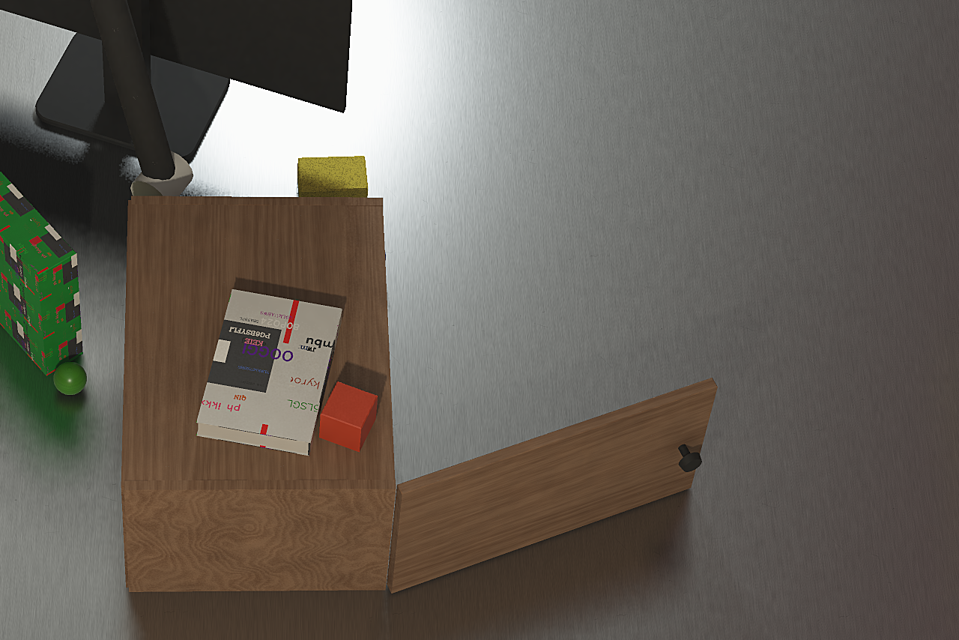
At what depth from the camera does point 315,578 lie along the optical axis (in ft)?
10.328

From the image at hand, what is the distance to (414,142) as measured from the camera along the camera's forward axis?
357.5 centimetres

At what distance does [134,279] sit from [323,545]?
1.228 feet

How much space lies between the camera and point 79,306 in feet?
10.686

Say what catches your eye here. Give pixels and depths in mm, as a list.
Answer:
- monitor [194, 61]: 3480 mm
- book [270, 372]: 3046 mm

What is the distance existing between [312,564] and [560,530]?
1.005ft

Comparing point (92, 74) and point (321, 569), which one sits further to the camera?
point (92, 74)

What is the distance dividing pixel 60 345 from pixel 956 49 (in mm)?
1305

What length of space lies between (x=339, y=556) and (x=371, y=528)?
0.225 feet

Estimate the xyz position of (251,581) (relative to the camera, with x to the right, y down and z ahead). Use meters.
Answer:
(-0.262, 0.300, 3.147)

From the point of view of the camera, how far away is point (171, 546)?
307.4 centimetres

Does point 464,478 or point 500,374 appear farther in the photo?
point 500,374

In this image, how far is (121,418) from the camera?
10.787ft

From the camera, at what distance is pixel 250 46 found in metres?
3.423

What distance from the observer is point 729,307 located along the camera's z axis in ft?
11.347

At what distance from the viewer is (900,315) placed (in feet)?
11.393

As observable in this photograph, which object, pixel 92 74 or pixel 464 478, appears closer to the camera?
pixel 464 478

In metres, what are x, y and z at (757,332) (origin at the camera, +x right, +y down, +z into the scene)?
(0.348, 0.015, 3.439)
